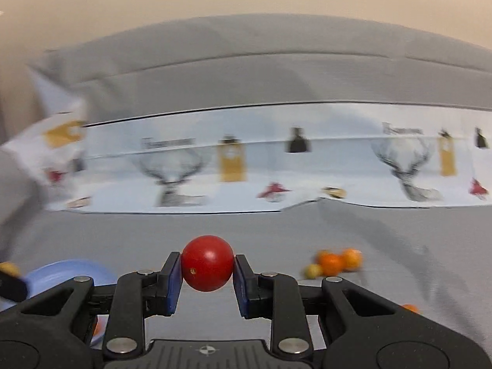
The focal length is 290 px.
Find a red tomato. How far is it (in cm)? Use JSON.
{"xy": [207, 257], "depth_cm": 12.8}
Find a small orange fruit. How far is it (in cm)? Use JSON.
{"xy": [331, 264], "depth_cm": 40.8}
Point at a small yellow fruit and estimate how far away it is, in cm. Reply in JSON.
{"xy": [311, 271], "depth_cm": 41.2}
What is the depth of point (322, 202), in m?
0.56
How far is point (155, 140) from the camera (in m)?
0.72
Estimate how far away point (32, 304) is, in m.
0.07
